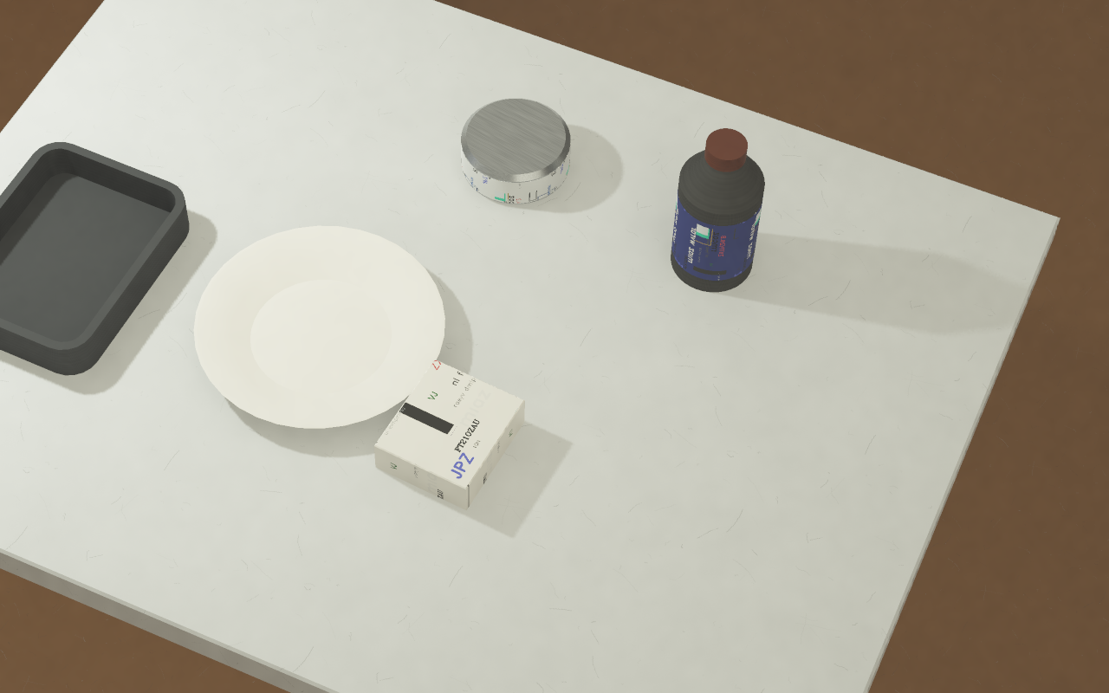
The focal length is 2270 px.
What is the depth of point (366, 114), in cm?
180.8
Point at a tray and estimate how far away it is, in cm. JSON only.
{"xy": [80, 253], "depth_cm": 171.8}
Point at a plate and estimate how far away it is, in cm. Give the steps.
Position in the image: (319, 327)
Opposite edges: (194, 327), (444, 327)
Size in pixels = 444 - 194 = 250 px
Real size ≈ 18.2 cm
Distance from the camera = focal length · real size / size in pixels = 2270 · 18.2 / 250 = 165.3 cm
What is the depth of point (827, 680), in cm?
152.8
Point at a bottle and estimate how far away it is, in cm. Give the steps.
Position in the image: (717, 214)
Opposite edges: (676, 204), (759, 216)
Size in pixels = √((759 - 676)² + (216 - 204)²) = 84 px
Real size ≈ 6.1 cm
Distance from the camera = focal length · real size / size in pixels = 2270 · 6.1 / 84 = 164.8 cm
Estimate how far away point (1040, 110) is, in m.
3.078
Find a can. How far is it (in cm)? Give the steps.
Position in the image: (515, 151)
Opposite edges: (461, 151), (569, 151)
Size in pixels = 569 - 461 = 108 px
Real size ≈ 8.3 cm
Distance from the camera = focal length · real size / size in pixels = 2270 · 8.3 / 108 = 174.5 cm
